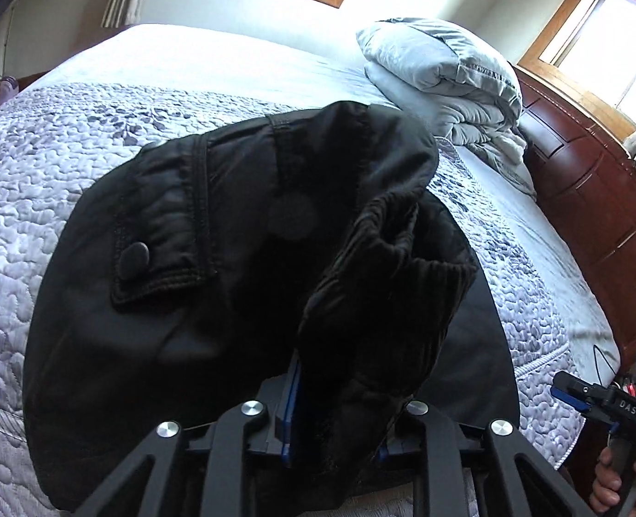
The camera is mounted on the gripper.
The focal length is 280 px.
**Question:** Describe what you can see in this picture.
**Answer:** Two black grippers are at a dark jacket-like garment with a snap button, spread over a bed with a quilted floral cover, a folded duvet and a brown headboard.

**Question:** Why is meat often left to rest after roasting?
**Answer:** So it keeps its juices when cut

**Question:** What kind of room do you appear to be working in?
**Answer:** A bedroom

**Question:** Give the depth of the bundled grey duvet at 453,84 relative to the camera. Tell me briefly.
**Answer:** Its depth is about 0.821 m.

**Question:** Say which is nearer to the lens: the point at 542,114 or the point at 447,200. Tell me briefly.
**Answer:** The closer one is the point at 447,200.

**Question:** What depth would a depth sensor at the camera report for the point at 495,180? Tell me briefly.
**Answer:** Close to 0.832 m.

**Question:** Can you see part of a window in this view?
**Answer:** Yes, at the upper right

**Question:** I'd like the distance from the camera to the point at 544,444. Tell me briefly.
**Answer:** Depth: 0.225 m.

